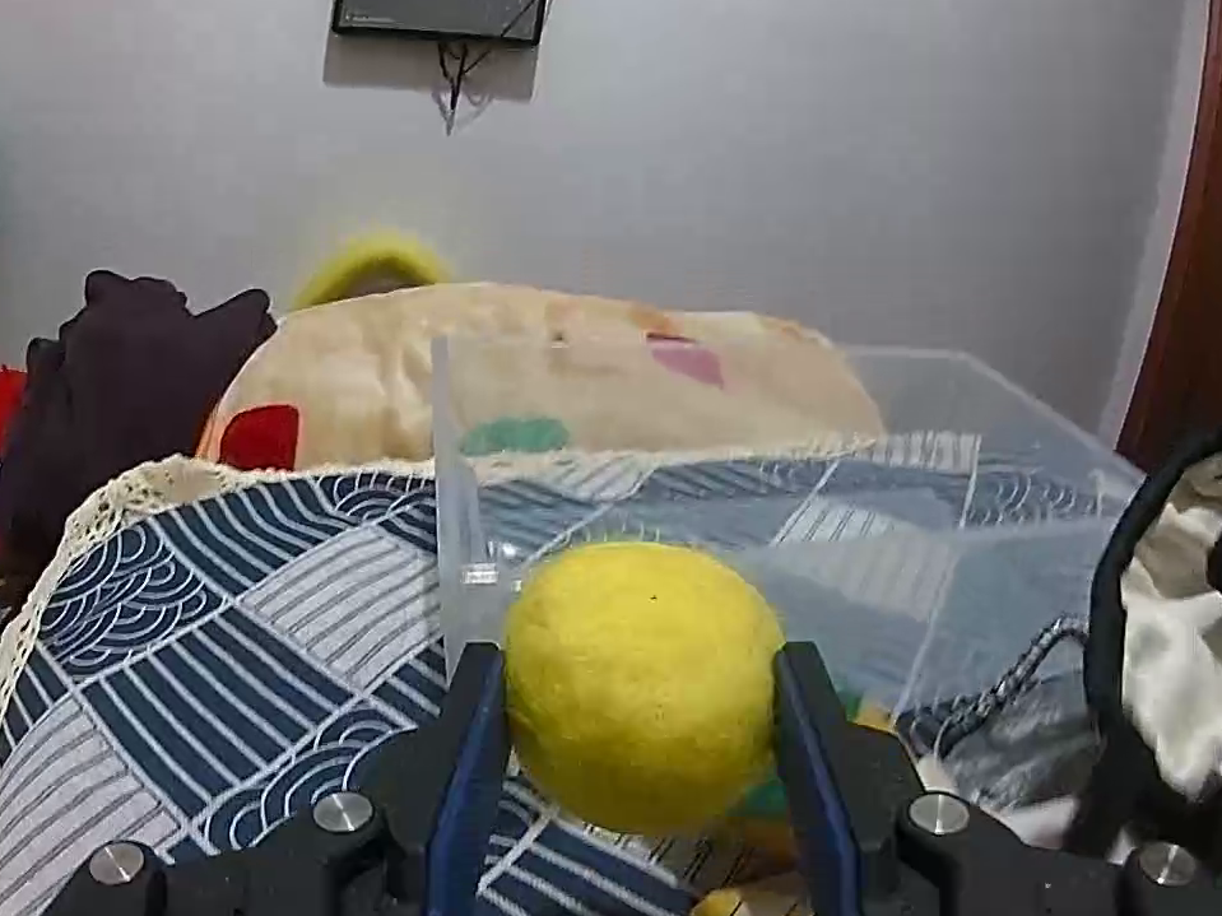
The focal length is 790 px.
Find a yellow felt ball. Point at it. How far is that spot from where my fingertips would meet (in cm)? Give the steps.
Where the fingertips would meet: pixel (643, 672), depth ~ 13.1 cm
Yellow felt ball: pixel (640, 654), depth ~ 10.8 cm
Forward = object depth - fingertip depth = 10.8 - 13.1 = -2.3 cm
Right of the fingertips ~ 0.0 cm
Down from the fingertips ~ -0.9 cm
Straight-line distance = sqrt(forward**2 + right**2 + down**2) = sqrt((-2.3)**2 + 0.0**2 + (-0.9)**2) = 2.5 cm
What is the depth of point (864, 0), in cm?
148.6
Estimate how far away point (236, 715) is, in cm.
21.4
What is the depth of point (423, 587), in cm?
28.6
